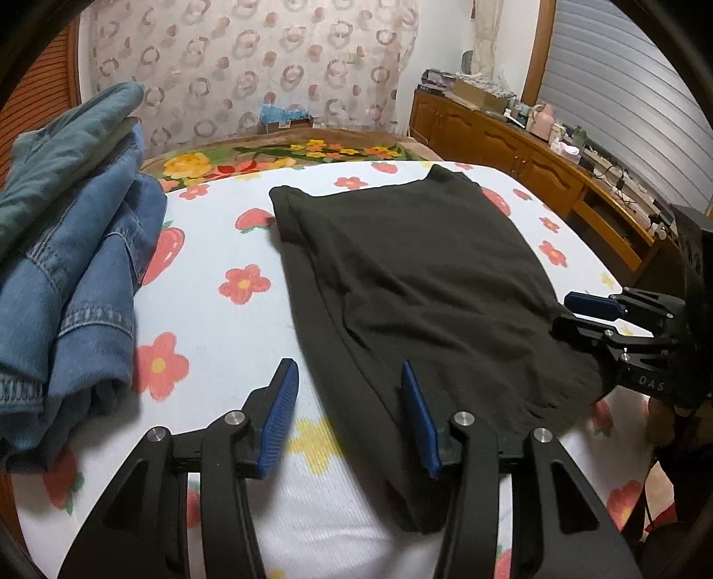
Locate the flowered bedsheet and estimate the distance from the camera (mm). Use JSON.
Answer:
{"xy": [214, 320], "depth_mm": 150}

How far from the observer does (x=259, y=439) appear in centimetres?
7.1

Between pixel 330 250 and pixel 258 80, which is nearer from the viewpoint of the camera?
pixel 330 250

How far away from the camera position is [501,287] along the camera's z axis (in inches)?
6.84

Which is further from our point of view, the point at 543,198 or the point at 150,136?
the point at 150,136

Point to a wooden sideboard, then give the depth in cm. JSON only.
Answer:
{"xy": [534, 169], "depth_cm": 103.3}

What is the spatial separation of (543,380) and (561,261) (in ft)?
0.60

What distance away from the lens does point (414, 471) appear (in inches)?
3.72

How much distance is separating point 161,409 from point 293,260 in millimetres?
124

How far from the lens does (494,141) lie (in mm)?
1198

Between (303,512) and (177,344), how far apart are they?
112mm

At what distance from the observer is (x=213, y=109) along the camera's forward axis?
1293 mm

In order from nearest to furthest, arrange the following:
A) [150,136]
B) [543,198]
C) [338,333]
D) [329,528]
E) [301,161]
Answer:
[329,528], [338,333], [301,161], [543,198], [150,136]

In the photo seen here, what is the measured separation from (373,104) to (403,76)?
1.168 feet

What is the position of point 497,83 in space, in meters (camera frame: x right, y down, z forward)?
(1.001, -1.459, 1.226)

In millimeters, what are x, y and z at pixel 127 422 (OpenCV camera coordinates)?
(-118, 66, 99)

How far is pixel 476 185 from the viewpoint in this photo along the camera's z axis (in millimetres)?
276

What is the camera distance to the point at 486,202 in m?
0.25

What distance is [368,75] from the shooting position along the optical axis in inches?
56.05
